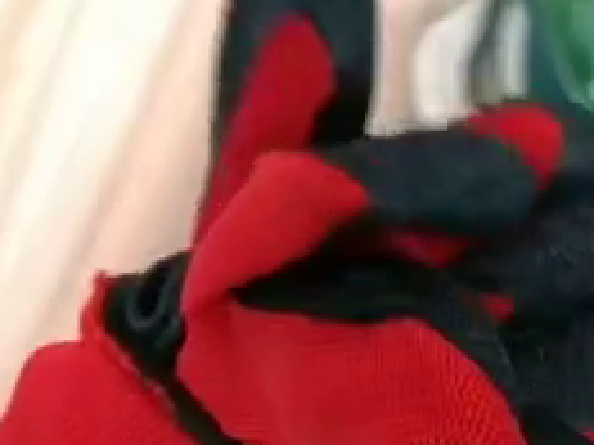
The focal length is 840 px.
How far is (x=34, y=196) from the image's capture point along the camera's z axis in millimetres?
355

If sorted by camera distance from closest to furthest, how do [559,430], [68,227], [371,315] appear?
[559,430]
[371,315]
[68,227]

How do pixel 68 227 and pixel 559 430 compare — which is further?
pixel 68 227

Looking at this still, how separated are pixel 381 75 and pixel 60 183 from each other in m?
0.145

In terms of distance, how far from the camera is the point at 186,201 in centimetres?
36.5

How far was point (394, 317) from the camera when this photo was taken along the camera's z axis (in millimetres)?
111

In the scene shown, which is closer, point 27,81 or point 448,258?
point 448,258

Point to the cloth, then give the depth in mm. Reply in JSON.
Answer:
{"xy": [441, 435], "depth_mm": 88}

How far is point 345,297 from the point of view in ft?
0.384

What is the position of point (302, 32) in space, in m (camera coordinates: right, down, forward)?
(0.002, -0.032, 0.145)

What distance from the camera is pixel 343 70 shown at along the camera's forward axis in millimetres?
146

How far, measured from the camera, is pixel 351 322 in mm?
112

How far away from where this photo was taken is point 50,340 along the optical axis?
1.149 feet

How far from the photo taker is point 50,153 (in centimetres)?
35.8

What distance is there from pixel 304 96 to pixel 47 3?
25.2 centimetres

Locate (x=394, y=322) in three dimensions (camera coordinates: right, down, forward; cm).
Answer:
(1.3, 1.3, 11.0)

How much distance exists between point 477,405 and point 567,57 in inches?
8.56

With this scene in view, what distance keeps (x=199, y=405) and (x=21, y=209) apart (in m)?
0.243
